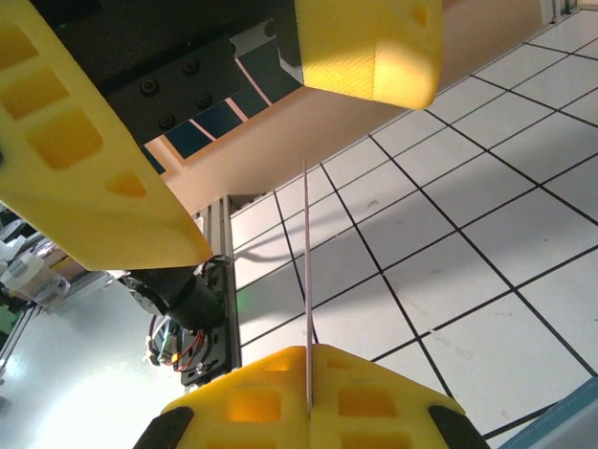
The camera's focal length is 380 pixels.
camera depth of the spot at pixel (141, 240) (metres) = 0.074
measured distance the spot at pixel (595, 100) to the spot at pixel (128, 281) (metres) = 0.610
camera range to the spot at pixel (63, 28) (metres) = 0.104
